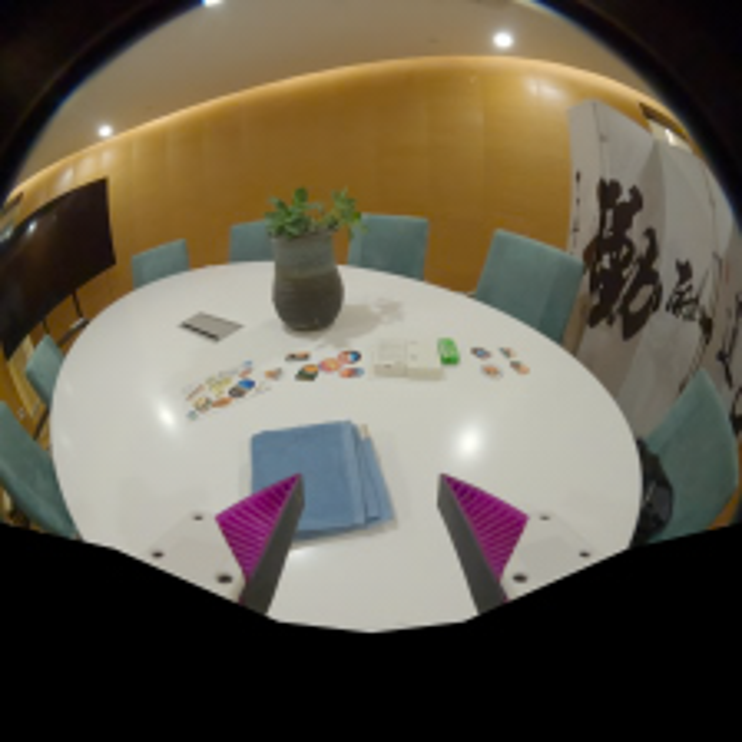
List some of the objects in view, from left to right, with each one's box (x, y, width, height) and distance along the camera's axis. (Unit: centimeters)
1. teal chair: [132, 238, 57, 50]; 163.7 cm
2. gray notebook: [182, 315, 60, 26]; 87.9 cm
3. teal chair: [229, 219, 46, 43]; 175.9 cm
4. folded blue cloth: [252, 421, 139, 116]; 38.4 cm
5. green leafy plant: [265, 189, 96, 49]; 62.0 cm
6. gray vase: [272, 232, 72, 99]; 70.8 cm
7. teal chair: [348, 215, 83, 63]; 158.1 cm
8. green plastic object: [437, 338, 23, 26]; 68.5 cm
9. teal chair: [474, 229, 109, 115]; 111.7 cm

